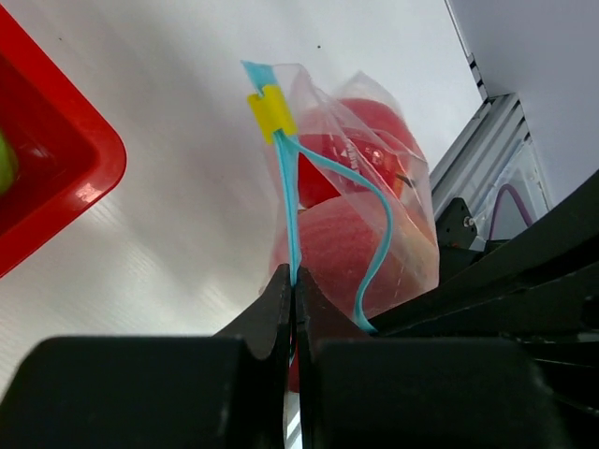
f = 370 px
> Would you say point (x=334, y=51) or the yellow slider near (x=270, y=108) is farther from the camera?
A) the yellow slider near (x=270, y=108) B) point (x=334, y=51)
B) point (x=334, y=51)
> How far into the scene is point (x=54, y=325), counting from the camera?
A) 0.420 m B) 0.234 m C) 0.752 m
B) 0.234 m
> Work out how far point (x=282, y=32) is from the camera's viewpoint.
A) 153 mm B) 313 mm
B) 313 mm
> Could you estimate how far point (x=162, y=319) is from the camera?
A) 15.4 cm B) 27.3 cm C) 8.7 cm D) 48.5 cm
B) 27.3 cm
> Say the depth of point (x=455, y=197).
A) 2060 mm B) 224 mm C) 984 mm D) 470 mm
D) 470 mm
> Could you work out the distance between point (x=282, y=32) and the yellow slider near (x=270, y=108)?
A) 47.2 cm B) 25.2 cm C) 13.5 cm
B) 25.2 cm
